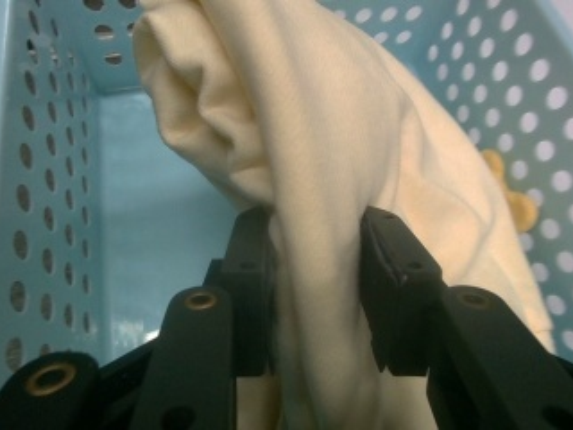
How far does pixel (167,332) lie from the point of view of this shot?
Options: 6.1 cm | 2.8 cm | 13.4 cm | 29.3 cm
6.1 cm
Now find how far pixel (337,310) is from pixel (25,326).
Options: 8.7 cm | 12.6 cm
8.7 cm
How far off is pixel (156,67) from whoever took this picture?
Options: 16.7 cm | 9.6 cm
9.6 cm
How far away does pixel (419,36) sit from the point where this was shot?
Options: 11.1 cm | 5.3 cm | 23.1 cm | 48.0 cm
23.1 cm
please estimate depth for pixel (337,310)
Options: 8.5 cm | 4.3 cm
8.5 cm
How far does pixel (292,334) lie from the point of view of this shot?
Options: 14.0 cm | 21.8 cm | 9.0 cm | 34.0 cm
9.0 cm
